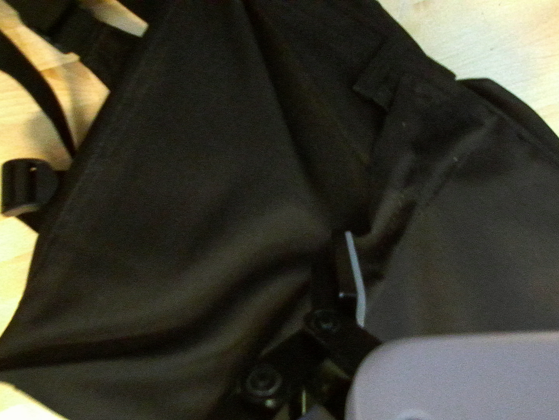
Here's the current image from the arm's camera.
The creased dark cloth at [193, 195] is at a depth of 29.5 cm.
The strap buckle at [30, 187] is at a depth of 27.6 cm.
Point [281, 397] is at a depth of 9.1 cm.
Point [46, 280] is at a depth of 28.5 cm.
Point [375, 107] is at a depth of 31.2 cm.
Point [82, 116] is at a depth of 29.8 cm.
